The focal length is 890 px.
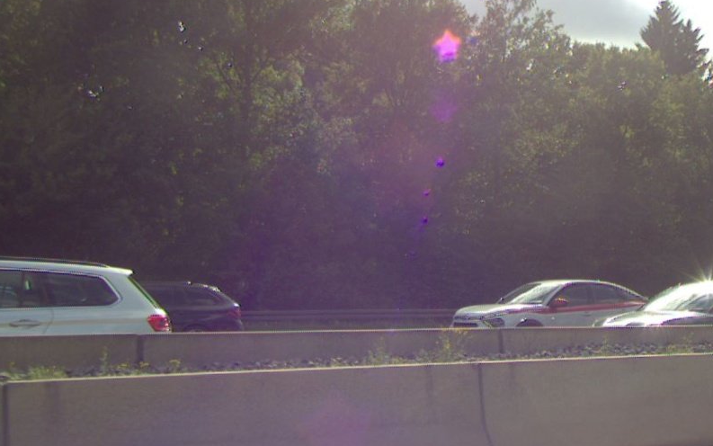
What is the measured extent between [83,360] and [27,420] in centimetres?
127

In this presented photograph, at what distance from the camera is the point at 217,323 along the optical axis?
733 centimetres

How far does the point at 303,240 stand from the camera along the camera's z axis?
4008cm

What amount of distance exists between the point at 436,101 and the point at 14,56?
58.3 ft

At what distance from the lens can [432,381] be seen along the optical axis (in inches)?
269

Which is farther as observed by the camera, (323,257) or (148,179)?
(323,257)

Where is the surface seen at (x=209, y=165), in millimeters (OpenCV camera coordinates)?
(-6758, -2480, 41472)

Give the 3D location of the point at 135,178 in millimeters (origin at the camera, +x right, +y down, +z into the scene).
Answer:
(-8189, -1561, 33592)

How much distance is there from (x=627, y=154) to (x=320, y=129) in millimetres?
16243

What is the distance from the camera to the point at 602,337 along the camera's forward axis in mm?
8916

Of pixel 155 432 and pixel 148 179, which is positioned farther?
pixel 148 179

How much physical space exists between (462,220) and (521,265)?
12.0ft

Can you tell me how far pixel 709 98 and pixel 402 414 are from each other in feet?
171

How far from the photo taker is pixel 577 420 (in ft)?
24.1

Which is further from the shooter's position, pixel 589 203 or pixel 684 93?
pixel 684 93

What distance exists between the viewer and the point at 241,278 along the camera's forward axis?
36.6 m

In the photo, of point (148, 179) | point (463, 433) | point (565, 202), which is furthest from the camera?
point (565, 202)

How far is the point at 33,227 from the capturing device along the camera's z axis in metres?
32.8

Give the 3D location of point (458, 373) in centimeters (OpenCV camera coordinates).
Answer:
(82, 115, 695)

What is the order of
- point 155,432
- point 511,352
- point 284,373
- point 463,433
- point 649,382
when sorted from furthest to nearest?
point 511,352 > point 463,433 > point 284,373 > point 155,432 > point 649,382

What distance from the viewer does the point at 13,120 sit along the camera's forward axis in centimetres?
3134

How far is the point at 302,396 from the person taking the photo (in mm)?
6271

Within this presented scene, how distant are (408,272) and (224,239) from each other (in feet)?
29.4
